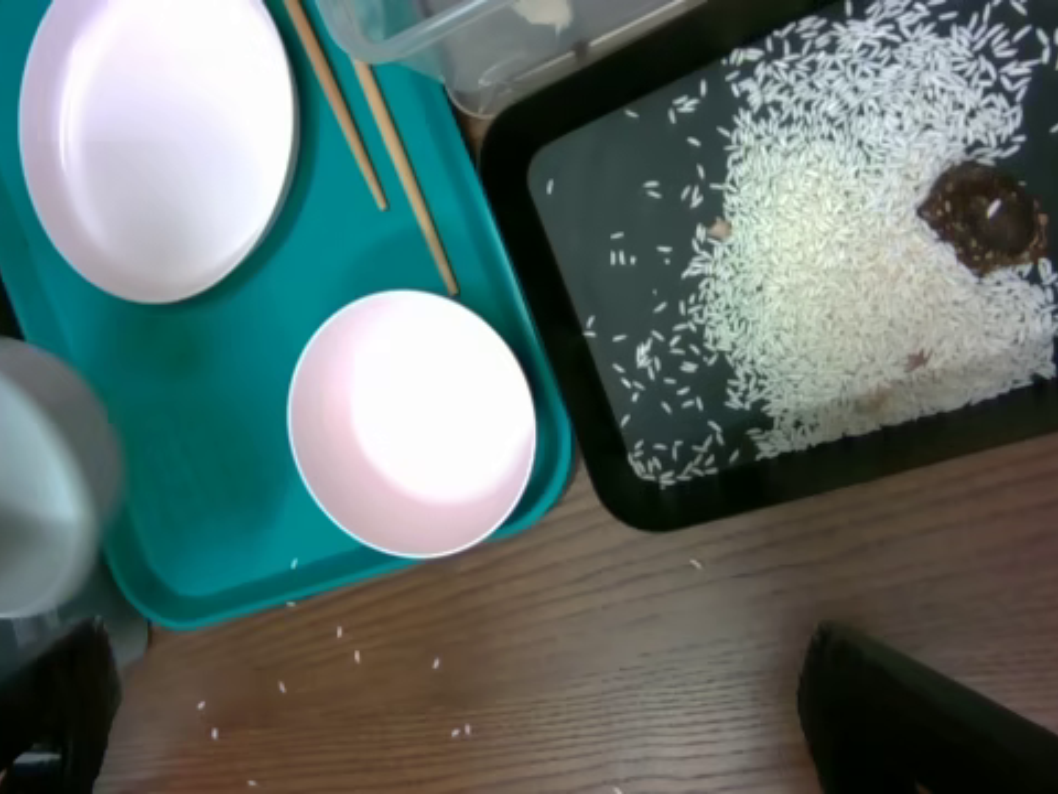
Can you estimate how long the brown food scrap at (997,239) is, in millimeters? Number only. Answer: 45
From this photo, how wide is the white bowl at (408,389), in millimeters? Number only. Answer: 122
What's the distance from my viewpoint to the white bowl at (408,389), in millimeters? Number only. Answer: 360
